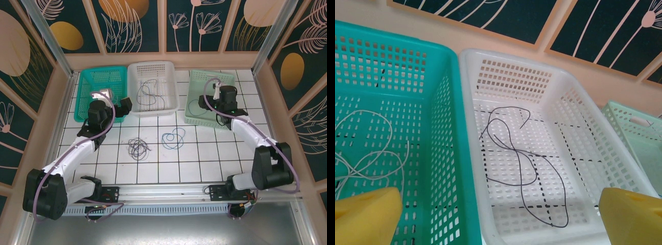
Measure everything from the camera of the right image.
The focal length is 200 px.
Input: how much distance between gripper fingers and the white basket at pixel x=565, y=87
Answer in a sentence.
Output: Measured at the fingertips, my distance to the white basket at pixel x=565, y=87 is 0.408 meters.
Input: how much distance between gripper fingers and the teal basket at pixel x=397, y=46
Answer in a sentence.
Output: Measured at the fingertips, my distance to the teal basket at pixel x=397, y=46 is 0.325 meters.
